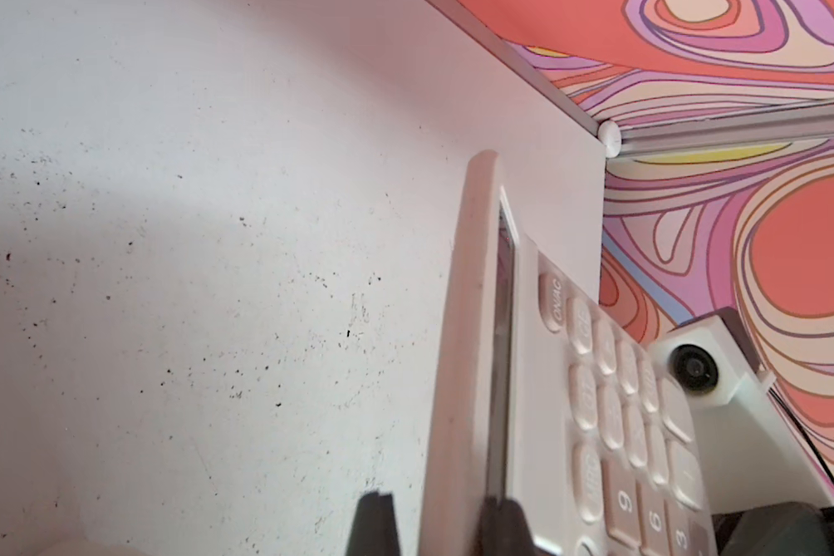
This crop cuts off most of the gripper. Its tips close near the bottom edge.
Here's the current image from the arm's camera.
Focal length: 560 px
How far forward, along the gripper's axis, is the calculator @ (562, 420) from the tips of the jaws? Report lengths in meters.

For the fingertips to be even with the calculator @ (562, 420), the arm must advance 0.042 meters.

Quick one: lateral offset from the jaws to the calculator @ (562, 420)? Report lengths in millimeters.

The left/right gap between the gripper fingers and the calculator @ (562, 420) measures 19 millimeters right.

